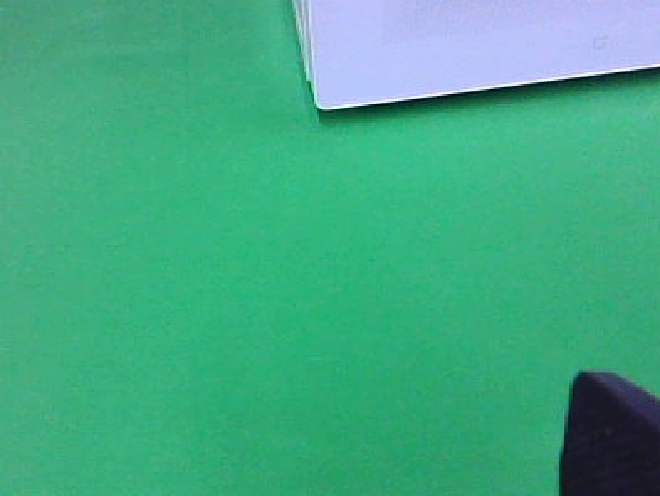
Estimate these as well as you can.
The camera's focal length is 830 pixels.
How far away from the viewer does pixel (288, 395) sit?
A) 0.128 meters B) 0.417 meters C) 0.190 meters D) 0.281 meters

B

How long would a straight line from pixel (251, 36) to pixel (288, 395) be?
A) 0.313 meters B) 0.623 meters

A

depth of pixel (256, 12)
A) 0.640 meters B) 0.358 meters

A

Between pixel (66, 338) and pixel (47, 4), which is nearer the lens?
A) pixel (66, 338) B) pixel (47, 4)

A

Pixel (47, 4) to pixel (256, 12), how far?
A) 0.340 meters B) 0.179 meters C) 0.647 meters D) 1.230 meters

B

